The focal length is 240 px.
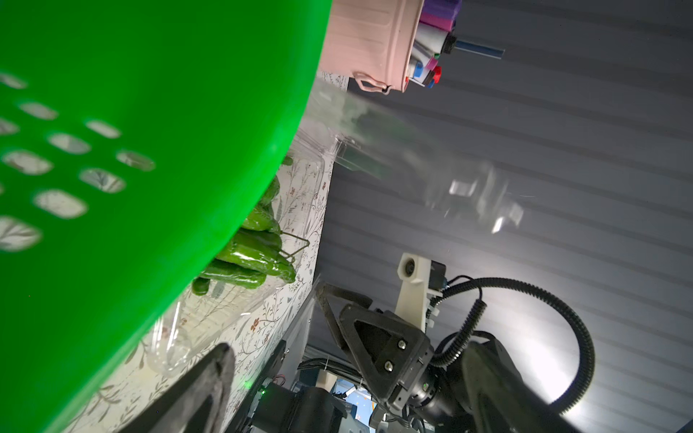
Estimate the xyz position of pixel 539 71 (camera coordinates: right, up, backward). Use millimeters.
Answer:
(341, 239, -426)

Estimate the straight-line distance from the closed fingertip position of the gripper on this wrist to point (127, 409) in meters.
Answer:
0.188

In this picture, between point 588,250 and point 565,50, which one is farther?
point 588,250

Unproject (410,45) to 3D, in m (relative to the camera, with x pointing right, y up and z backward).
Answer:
(0.056, 0.137, -0.208)

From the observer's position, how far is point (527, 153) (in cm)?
46.8

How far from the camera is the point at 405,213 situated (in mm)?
571

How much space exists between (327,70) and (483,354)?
0.271 meters

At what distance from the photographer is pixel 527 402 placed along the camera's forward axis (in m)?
0.064

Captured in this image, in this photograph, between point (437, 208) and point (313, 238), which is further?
point (437, 208)

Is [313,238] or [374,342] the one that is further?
[313,238]

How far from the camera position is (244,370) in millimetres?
360

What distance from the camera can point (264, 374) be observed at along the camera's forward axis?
43.1 centimetres

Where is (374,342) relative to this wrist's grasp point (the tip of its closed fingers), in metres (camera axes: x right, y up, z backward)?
(0.027, -0.062, -0.134)

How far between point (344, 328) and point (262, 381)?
310 millimetres

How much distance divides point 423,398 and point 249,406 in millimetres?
315

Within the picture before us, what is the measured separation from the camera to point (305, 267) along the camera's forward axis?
512mm

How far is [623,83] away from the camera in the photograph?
39.9 centimetres

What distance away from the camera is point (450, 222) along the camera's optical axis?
0.550m

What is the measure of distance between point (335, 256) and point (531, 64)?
0.553 meters

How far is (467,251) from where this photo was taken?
56.0cm

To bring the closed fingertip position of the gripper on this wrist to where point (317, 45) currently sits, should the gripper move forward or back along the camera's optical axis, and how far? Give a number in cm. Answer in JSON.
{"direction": "back", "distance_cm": 1.8}

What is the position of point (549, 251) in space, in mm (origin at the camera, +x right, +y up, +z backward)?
(429, -69, -509)

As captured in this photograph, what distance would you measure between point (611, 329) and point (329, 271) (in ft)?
2.114

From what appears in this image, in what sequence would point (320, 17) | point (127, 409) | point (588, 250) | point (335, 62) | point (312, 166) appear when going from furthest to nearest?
point (588, 250)
point (312, 166)
point (335, 62)
point (127, 409)
point (320, 17)

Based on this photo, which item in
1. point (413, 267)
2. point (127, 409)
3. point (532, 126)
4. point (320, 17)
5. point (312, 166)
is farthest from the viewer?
point (532, 126)

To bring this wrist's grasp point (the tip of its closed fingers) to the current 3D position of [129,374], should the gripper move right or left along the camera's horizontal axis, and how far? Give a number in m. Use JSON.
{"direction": "left", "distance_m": 0.146}

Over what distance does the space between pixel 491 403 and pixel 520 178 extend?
1.707 ft
